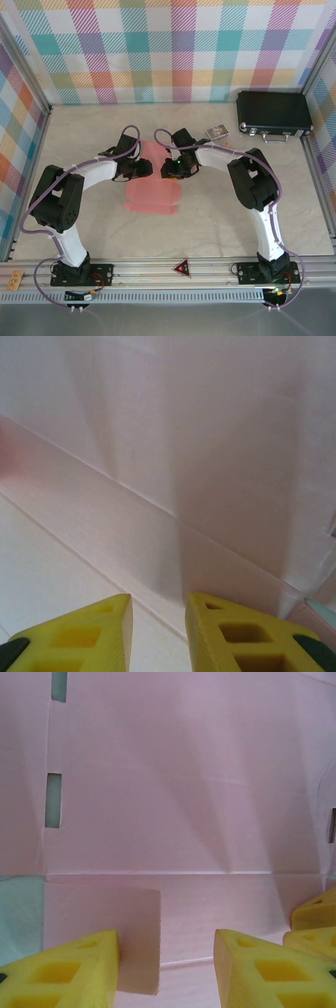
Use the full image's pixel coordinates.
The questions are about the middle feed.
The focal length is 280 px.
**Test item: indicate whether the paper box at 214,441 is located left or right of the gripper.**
Easy: right.

